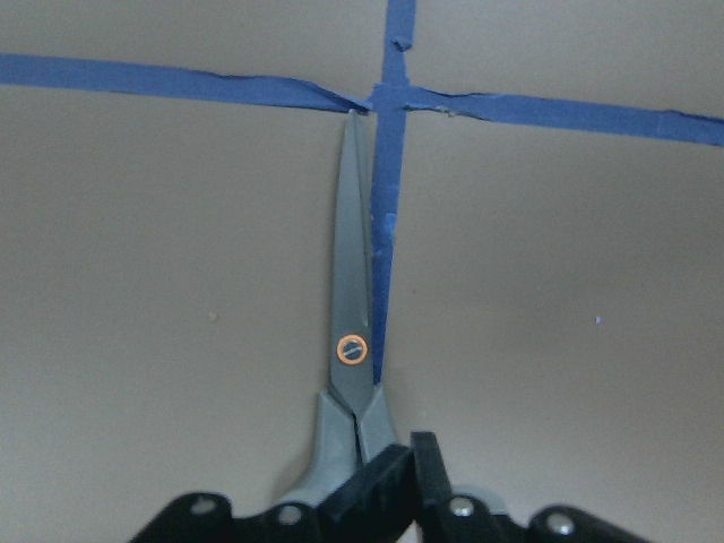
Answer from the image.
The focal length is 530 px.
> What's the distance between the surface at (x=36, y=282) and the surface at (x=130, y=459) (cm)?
~7.1 cm
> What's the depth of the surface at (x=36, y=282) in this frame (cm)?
~18.1 cm
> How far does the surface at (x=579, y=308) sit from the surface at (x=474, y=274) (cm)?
~4.3 cm
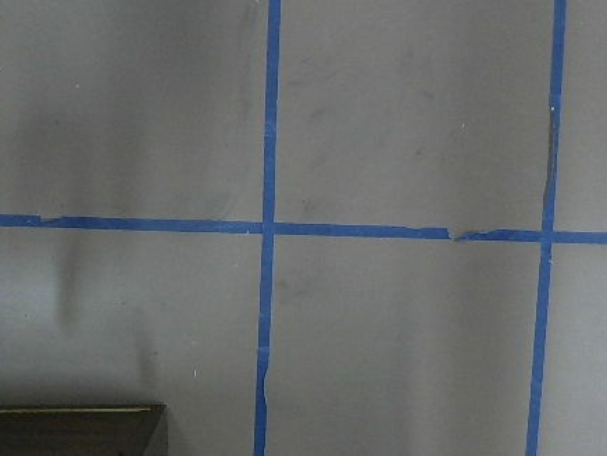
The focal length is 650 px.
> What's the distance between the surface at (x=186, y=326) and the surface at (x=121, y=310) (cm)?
~5.7 cm
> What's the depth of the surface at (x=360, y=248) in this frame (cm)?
~55.2 cm
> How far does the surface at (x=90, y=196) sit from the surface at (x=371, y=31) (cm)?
~27.1 cm
